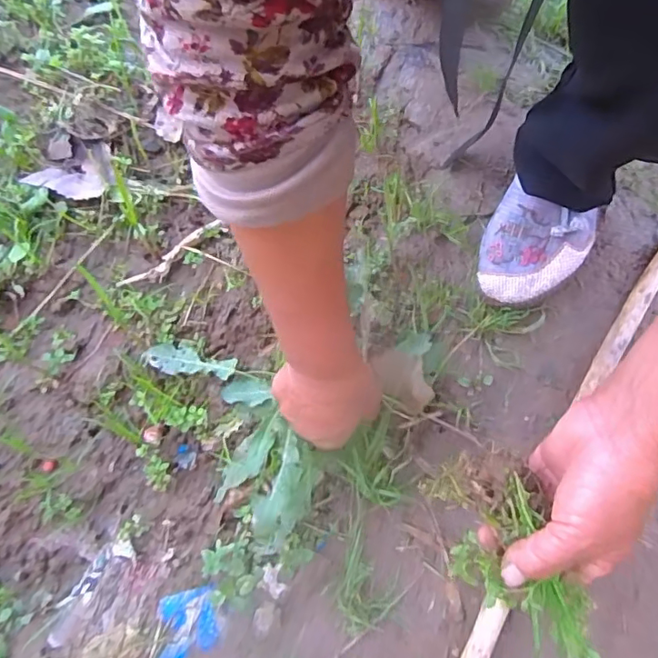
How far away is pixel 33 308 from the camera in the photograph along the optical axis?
596 millimetres

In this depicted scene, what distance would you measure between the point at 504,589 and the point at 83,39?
76.4cm

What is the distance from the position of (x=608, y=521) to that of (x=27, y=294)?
0.57 meters

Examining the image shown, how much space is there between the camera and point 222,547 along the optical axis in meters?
0.46

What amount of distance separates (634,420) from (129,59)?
703mm

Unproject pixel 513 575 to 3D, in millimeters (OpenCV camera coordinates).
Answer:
(107, 141, 317)

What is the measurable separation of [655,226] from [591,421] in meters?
0.31

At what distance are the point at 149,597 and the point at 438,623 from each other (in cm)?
22.9

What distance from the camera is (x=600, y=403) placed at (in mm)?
299

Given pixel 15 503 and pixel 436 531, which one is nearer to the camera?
pixel 436 531

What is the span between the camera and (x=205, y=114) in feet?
0.79

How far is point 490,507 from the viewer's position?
0.33 meters

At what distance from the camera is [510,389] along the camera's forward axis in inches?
18.48

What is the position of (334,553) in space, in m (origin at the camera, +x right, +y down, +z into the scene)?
(0.006, 0.178, 0.454)

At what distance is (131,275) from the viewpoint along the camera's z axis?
2.003 ft

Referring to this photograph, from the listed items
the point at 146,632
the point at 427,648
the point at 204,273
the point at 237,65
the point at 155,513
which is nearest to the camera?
the point at 237,65

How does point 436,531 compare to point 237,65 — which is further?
point 436,531

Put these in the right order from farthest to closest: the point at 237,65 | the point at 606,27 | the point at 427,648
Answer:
1. the point at 427,648
2. the point at 606,27
3. the point at 237,65

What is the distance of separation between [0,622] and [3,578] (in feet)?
0.13

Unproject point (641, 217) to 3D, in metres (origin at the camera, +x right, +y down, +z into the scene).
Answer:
(0.314, -0.112, 0.510)

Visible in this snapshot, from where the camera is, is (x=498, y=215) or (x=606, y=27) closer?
(x=606, y=27)

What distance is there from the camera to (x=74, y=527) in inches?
20.18

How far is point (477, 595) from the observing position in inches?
16.09
